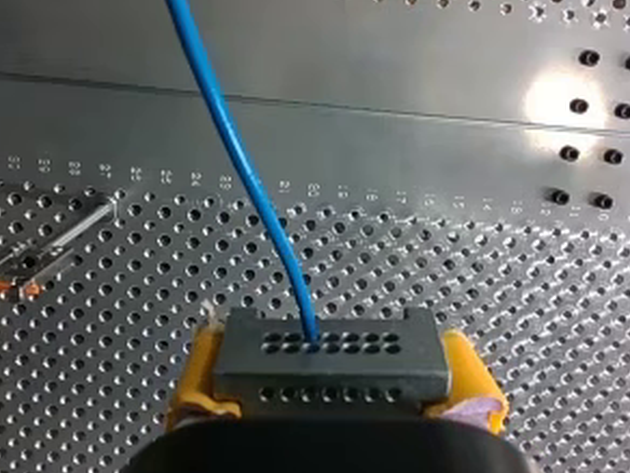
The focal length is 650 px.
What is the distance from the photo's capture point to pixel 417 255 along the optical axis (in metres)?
0.455

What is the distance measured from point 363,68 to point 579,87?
140 mm

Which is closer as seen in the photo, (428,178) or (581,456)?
(428,178)

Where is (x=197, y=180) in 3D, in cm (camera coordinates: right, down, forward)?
(-7.9, -3.8, 44.0)

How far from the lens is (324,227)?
1.472 ft

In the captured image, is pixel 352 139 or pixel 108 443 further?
pixel 108 443

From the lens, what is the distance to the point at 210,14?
1.347 ft

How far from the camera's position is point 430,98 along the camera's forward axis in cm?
42.4

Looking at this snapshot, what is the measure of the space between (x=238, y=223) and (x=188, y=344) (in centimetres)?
10.2

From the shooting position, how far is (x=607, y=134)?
1.414 feet

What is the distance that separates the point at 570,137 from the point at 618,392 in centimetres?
19.8

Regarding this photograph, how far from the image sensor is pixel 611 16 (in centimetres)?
41.1

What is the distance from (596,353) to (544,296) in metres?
0.062

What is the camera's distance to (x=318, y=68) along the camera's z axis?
420 millimetres

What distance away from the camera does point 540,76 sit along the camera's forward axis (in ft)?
1.381

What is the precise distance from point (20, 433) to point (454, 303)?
34.0cm

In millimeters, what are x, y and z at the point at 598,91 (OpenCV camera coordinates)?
(184, -93, 423)

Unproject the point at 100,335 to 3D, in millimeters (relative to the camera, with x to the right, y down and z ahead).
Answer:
(-155, 72, 470)

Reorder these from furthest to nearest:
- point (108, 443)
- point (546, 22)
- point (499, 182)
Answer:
1. point (108, 443)
2. point (499, 182)
3. point (546, 22)

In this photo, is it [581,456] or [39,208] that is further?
[581,456]

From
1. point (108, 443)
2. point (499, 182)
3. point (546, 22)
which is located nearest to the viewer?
point (546, 22)

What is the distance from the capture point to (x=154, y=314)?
1.529 ft

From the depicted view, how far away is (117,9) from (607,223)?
0.351 m
